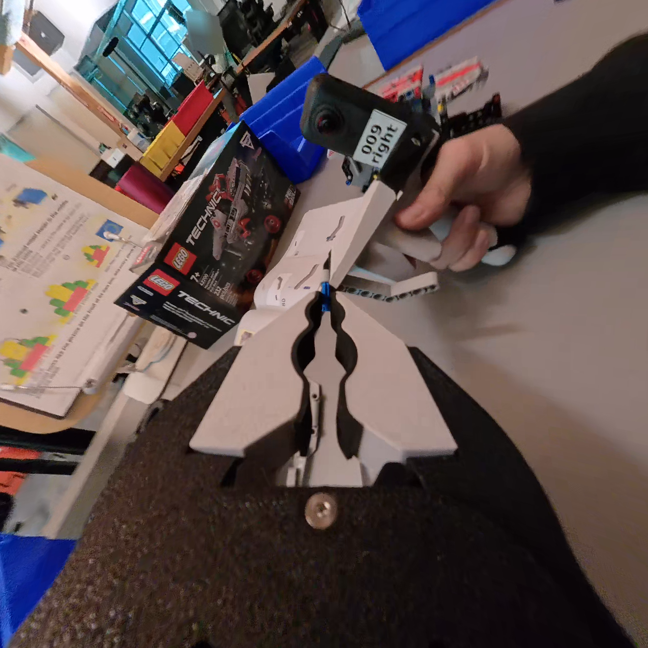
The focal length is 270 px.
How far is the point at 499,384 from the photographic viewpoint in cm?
18.5

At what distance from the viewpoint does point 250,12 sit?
7.912ft

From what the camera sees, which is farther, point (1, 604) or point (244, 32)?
point (244, 32)

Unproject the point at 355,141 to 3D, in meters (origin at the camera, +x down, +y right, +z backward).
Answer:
(-0.153, 0.026, -0.228)

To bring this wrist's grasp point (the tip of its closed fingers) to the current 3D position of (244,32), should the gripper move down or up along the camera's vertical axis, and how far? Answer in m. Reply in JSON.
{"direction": "up", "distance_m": 3.105}

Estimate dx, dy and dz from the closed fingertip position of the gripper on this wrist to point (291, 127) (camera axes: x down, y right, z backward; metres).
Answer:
(-0.434, -0.075, -0.468)

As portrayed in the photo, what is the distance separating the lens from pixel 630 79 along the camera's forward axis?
152 millimetres

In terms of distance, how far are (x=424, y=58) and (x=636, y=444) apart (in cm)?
61.9

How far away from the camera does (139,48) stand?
4849 millimetres

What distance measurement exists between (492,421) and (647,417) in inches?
5.67

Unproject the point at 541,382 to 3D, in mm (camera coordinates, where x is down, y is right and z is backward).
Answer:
(37, 138, -173)

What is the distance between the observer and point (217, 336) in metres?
0.424

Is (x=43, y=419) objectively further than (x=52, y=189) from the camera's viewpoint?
No

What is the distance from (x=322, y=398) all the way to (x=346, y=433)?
0.192m

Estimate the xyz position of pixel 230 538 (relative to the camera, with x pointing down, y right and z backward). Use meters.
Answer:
(0.037, -0.016, -0.046)

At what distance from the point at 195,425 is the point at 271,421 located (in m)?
0.019

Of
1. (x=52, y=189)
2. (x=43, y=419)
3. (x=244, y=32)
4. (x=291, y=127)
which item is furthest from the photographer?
(x=244, y=32)

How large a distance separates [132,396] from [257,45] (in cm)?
344.4

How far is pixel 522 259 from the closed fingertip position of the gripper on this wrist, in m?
0.173

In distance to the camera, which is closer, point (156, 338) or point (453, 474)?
point (453, 474)

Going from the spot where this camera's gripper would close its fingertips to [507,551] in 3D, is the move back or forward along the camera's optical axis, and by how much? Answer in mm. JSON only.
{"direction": "back", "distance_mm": 108}

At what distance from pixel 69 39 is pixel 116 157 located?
5.617m

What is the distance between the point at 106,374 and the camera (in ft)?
1.214

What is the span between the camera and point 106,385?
37.8cm

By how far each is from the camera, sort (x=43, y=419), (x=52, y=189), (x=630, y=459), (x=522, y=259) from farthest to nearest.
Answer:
(x=52, y=189) → (x=43, y=419) → (x=522, y=259) → (x=630, y=459)

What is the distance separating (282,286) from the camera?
36.1 centimetres

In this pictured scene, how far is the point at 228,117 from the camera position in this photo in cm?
349.6
